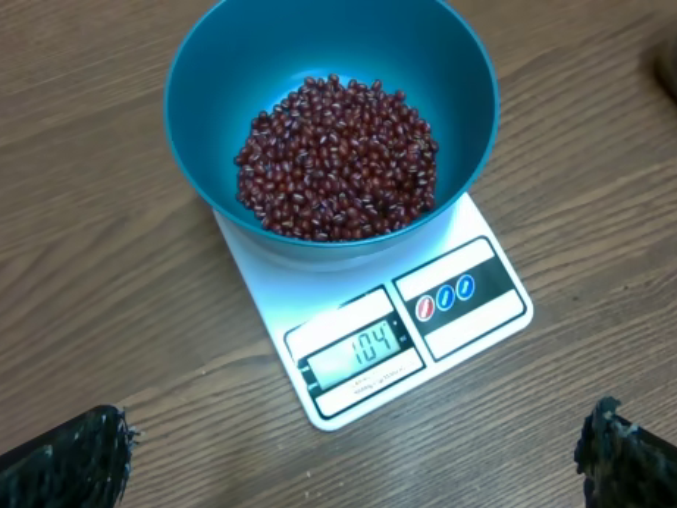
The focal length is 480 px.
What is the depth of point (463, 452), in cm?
28.3
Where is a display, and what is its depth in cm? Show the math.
Location: (370, 345)
Edges: (315, 374), (394, 334)
Size in the image = √((394 - 315)² + (374 - 334)²) = 89 px
True size ≈ 5.2 cm
Distance from the camera = focal length · true size / size in the image = 480 · 5.2 / 89 = 28.0 cm
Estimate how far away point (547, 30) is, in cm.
39.2
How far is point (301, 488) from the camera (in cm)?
27.5
